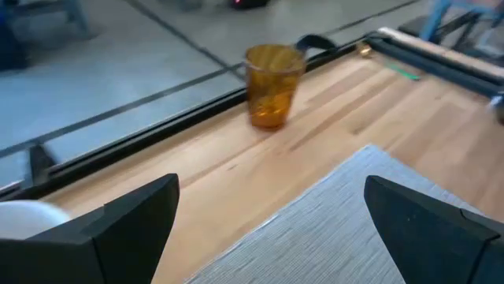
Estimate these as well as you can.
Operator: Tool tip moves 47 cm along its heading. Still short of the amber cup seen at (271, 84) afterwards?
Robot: No
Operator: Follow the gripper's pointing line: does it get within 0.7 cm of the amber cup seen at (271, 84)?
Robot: No
